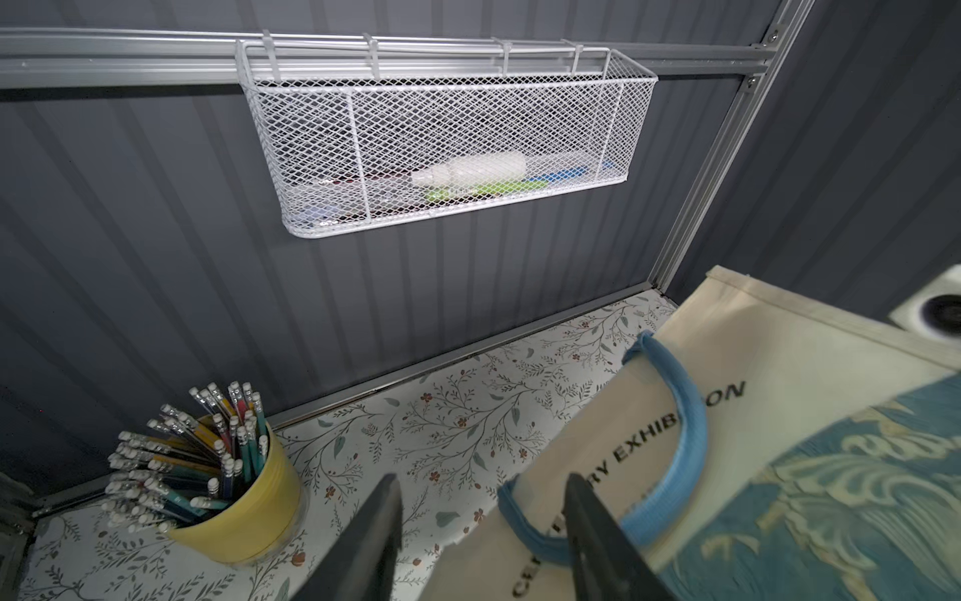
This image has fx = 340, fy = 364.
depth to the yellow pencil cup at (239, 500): 316 millimeters
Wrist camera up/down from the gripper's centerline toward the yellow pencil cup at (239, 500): down
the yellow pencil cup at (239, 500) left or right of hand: left
